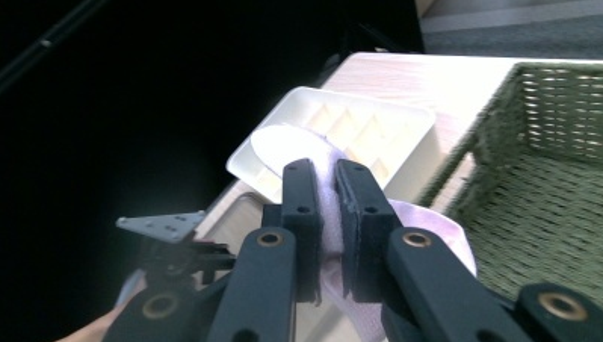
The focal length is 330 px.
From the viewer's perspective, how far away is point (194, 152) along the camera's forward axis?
4.413ft

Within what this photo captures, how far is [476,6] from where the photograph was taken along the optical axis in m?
1.638

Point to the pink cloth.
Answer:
(330, 186)

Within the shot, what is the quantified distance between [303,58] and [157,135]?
2.397ft

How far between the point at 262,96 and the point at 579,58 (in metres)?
1.190

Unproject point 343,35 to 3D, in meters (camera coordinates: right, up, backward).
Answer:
(0.205, 0.661, -1.593)

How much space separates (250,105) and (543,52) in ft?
3.858

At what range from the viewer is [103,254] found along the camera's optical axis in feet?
4.128

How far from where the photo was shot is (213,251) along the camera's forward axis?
428mm

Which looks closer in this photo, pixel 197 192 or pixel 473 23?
pixel 197 192

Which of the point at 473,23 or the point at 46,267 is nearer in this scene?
the point at 46,267

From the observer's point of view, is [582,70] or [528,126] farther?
[528,126]

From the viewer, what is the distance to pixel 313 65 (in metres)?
1.564

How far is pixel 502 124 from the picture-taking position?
0.318 m

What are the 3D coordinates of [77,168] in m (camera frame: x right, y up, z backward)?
(-0.781, 0.008, -1.120)

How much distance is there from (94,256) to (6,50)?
0.751 meters

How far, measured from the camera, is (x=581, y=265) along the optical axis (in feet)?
0.931

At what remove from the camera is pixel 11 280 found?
110.6 centimetres
